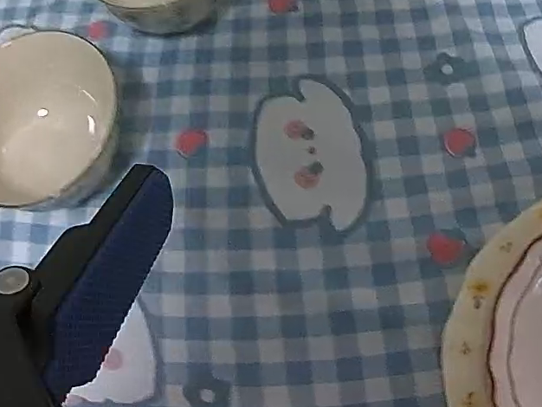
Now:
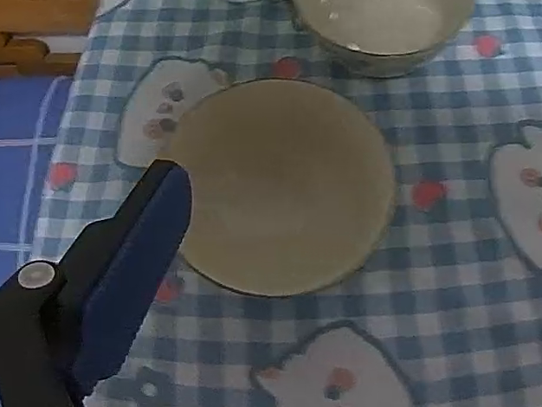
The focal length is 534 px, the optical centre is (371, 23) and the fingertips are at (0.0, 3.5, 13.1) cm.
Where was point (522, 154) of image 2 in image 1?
[294, 107]
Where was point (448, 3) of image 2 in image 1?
out of view
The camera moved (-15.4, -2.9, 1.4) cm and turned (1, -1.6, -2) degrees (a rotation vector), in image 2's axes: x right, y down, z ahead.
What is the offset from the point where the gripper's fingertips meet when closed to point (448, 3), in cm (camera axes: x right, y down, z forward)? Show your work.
Match in image 1: out of view, so can't triangulate
Depth ≈ 38.3 cm
Right of the camera = (x - centre x) × depth / focal length = (448 - 371) × 38.3 / 534 = 5.5 cm
Down from the camera = (y - centre y) × depth / focal length = (3 - 23) × 38.3 / 534 = -1.4 cm
From the fingertips = (right, down, depth) - fingertips = (5.5, -1.4, 38.3) - (0.0, 3.5, 13.1) = (5.5, -4.9, 25.2) cm
If I closed now, would that point be between the fingertips? no
